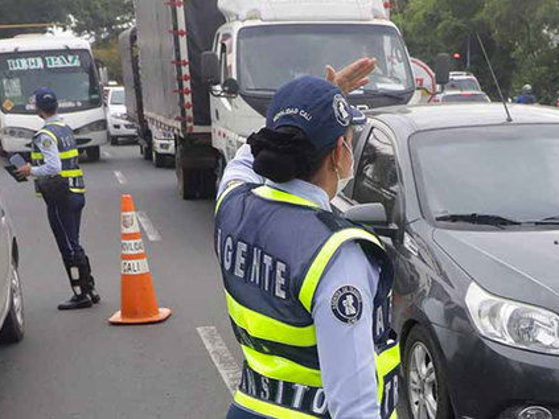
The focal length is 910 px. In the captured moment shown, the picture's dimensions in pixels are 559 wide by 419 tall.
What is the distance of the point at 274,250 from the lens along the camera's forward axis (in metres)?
1.95

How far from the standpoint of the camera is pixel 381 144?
18.0 ft

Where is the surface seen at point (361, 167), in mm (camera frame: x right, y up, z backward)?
(522, 269, -5758)

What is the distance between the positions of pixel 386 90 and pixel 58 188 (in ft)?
15.2

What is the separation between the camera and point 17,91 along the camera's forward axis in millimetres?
21285

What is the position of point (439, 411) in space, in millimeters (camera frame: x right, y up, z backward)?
(725, -916, -4096)

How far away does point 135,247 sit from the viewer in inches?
273

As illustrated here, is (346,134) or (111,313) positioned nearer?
(346,134)

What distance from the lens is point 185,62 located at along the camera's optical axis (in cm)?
1233

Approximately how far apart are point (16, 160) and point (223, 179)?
511 centimetres

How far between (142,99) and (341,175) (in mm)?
18130

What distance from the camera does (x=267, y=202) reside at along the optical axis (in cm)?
204

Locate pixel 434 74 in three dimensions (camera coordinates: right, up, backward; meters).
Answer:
(2.12, 1.85, -12.40)

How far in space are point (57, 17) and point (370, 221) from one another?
62843 millimetres

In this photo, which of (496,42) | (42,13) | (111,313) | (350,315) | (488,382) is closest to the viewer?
(350,315)

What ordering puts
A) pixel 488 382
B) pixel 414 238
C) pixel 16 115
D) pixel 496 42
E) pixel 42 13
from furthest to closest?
pixel 42 13 → pixel 496 42 → pixel 16 115 → pixel 414 238 → pixel 488 382

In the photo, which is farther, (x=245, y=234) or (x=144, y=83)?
(x=144, y=83)

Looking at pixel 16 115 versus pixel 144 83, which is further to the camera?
pixel 16 115

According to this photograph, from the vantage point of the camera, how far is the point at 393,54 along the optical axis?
11.1 m

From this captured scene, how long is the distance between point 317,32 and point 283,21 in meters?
0.44

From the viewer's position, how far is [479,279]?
157 inches

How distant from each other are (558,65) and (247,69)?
3905 cm

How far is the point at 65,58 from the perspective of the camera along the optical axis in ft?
71.3
